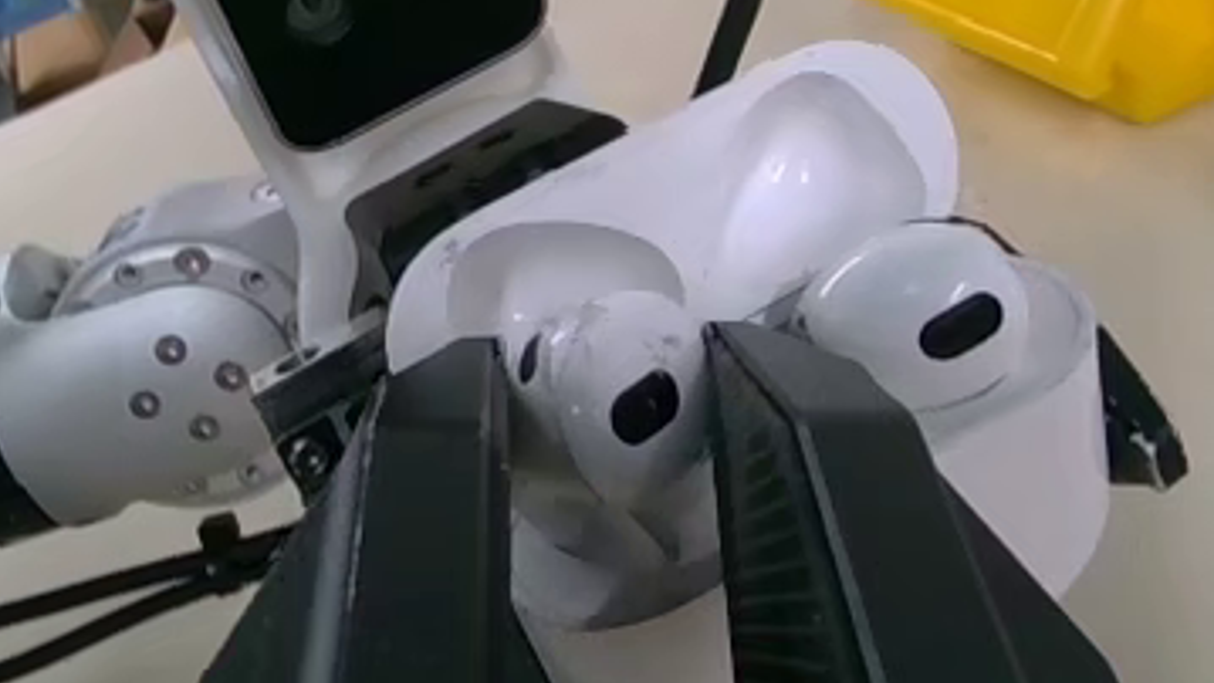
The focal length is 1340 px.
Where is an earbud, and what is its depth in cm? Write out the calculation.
Position in the image: (928, 305)
Edge pixels: (860, 249), (994, 383)
Apparent span = sqrt((994 - 860)**2 + (383 - 249)**2) = 190 px
Actual span ~ 1.5 cm
Depth = focal length * actual span / apparent span = 1340 * 1.5 / 190 = 10.6 cm
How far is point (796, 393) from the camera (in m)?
0.082
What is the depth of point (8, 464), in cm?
24.9
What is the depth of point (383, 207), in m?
0.179
